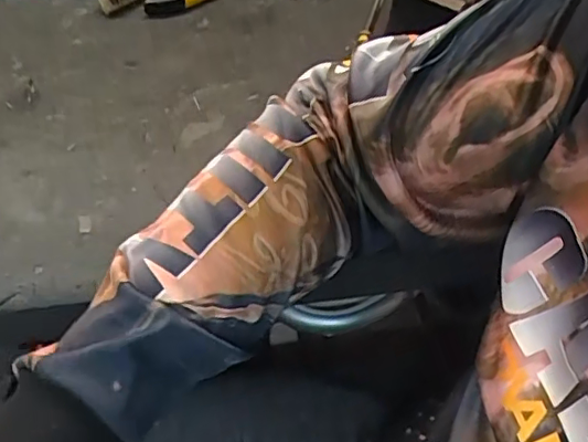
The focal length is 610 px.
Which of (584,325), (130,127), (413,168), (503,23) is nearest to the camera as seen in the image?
(584,325)

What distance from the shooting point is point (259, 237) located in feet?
1.14

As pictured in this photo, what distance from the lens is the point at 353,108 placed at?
35.0cm

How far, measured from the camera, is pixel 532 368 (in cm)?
29.1

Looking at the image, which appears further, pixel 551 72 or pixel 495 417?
pixel 495 417

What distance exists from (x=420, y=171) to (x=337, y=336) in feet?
1.33

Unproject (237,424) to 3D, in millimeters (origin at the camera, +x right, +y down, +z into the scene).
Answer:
(-46, 164, 499)

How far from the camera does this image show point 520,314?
0.29 meters

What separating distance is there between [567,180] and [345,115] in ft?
0.41

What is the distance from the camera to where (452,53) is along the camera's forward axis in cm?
31.7

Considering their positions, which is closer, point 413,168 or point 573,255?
point 573,255

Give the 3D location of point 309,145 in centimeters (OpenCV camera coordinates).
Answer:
(0.9, -4.5, 36.2)

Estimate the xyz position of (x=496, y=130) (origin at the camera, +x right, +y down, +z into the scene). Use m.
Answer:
(0.097, -0.043, 0.296)

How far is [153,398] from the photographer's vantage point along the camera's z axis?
32.2cm

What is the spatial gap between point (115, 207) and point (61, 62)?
0.561 feet

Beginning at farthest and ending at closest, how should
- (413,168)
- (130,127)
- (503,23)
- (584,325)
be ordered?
1. (130,127)
2. (413,168)
3. (503,23)
4. (584,325)

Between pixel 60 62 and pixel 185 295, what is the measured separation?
11.73 inches

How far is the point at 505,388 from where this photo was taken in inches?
11.75

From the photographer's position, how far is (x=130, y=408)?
310mm

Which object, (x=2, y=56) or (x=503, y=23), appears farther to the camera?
(x=2, y=56)

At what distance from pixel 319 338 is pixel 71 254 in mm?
359

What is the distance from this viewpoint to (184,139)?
1.586 feet

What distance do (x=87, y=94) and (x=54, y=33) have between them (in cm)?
8.1
